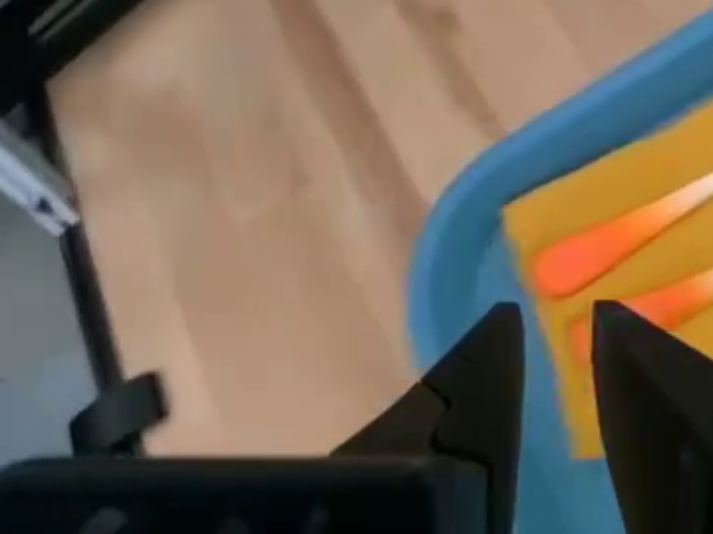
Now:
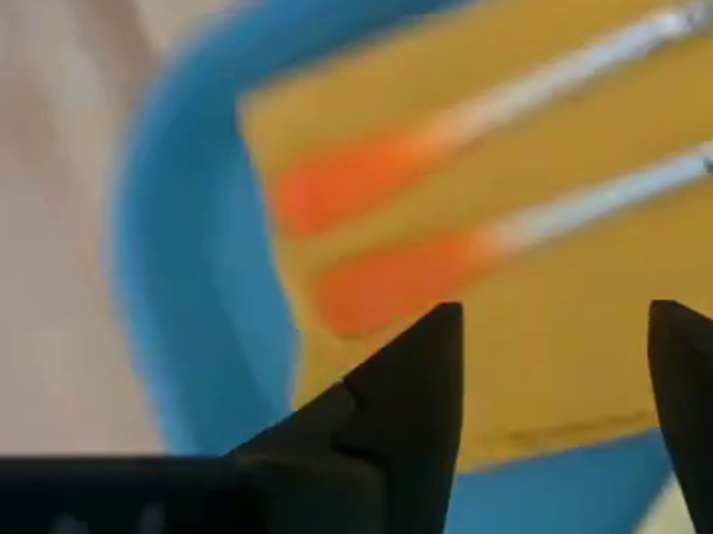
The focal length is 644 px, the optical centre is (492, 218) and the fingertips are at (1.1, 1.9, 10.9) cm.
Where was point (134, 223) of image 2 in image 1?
[428, 300]
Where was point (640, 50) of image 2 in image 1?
out of view
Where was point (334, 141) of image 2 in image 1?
[576, 226]
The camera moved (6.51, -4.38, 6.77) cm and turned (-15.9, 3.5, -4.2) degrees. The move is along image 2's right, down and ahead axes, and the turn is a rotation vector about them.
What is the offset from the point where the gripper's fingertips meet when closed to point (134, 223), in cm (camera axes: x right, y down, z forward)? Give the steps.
In image 1: (428, 300)
Lens distortion: small
With the camera's turn undone = (428, 300) rotated by (15.9, -3.5, 4.2) degrees = (388, 114)
Disparity in x = 388 - 134 = 254 px
Pixels from centre = 388 - 492 = -104 px
Depth = (focal length · move right - pixels from centre · move ahead) / disparity = (644 · 6.51 - (-104) · 6.77) / 254 = (4192.44 - (-704.08)) / 254 = 4896.52 / 254 = 19.3 cm
Right of the camera = (x - centre x) · depth / focal length = (134 - 492) · 19.3 / 644 = -10.7 cm
Down from the camera = (y - centre y) · depth / focal length = (223 - 218) · 19.3 / 644 = 0.1 cm
Offset = (right, down, depth) - fingertips = (-10.7, 0.1, 19.3) - (1.1, 1.9, 10.9) = (-11.8, -1.8, 8.4) cm
Would the fingertips close on that exact spot? no
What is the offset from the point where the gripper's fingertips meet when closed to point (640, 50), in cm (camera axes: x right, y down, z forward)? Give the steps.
In image 1: out of view, so can't triangulate
Depth by eye ≈ 16.5 cm
Right of the camera = (x - centre x) · depth / focal length = (640 - 492) · 16.5 / 644 = 3.8 cm
Down from the camera = (y - centre y) · depth / focal length = (50 - 218) · 16.5 / 644 = -4.3 cm
Offset = (right, down, depth) - fingertips = (3.8, -4.3, 16.5) - (1.1, 1.9, 10.9) = (2.7, -6.2, 5.6) cm
Would the fingertips close on that exact spot? no
